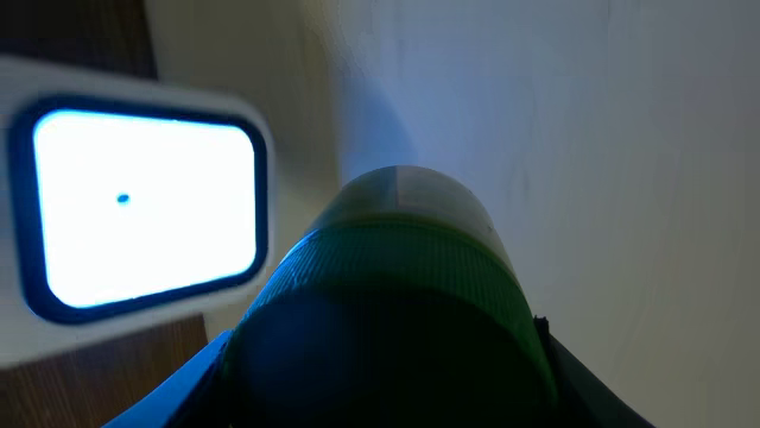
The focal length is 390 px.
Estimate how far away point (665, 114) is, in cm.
15.0
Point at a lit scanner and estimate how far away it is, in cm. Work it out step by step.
Pixel: (141, 208)
Edge pixels: (137, 81), (137, 328)
Apparent span = 328 - 81 = 247 px
Real span ≈ 8.9 cm
Distance = focal length * real span / apparent span = 390 * 8.9 / 247 = 14.1 cm
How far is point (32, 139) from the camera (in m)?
0.112
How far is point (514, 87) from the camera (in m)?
0.165
